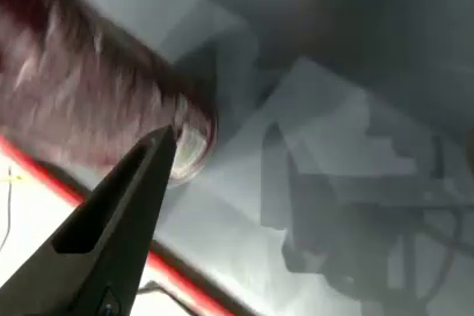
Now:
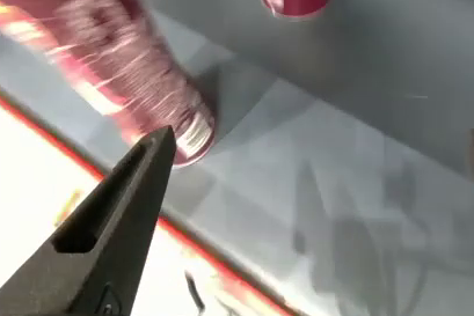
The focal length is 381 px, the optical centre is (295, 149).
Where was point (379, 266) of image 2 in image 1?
[398, 295]
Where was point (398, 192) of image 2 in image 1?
[424, 198]
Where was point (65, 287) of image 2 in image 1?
on the gripper
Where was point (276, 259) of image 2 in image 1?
[267, 284]
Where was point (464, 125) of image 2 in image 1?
out of view
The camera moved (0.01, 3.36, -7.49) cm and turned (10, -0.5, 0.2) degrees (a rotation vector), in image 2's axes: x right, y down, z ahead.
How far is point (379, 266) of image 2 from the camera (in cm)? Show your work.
Same point in image 1: (398, 295)
Lens distortion: small
Without the rotation = (398, 295) rotated by (-10, 0.5, -0.2) degrees = (412, 378)
Parallax in y = 378 - 266 = 112 px
Pixels from centre = 378 - 149 = 229 px
Depth = (focal length * move down - pixels from centre * move ahead) / parallax = (381 * 3.36 - 229 * (-7.49)) / 112 = (1280.16 - (-1715.21)) / 112 = 2995.37 / 112 = 26.7 cm
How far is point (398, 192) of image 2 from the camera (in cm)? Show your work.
Same point in image 1: (424, 198)
Lens distortion: small
Without the rotation = (424, 198) rotated by (-10, 0.5, -0.2) degrees = (433, 268)
Parallax in y = 268 - 192 = 76 px
Pixels from centre = 268 - 149 = 119 px
Depth = (focal length * move down - pixels from centre * move ahead) / parallax = (381 * 3.36 - 119 * (-7.49)) / 76 = (1280.16 - (-891.31)) / 76 = 2171.47 / 76 = 28.6 cm
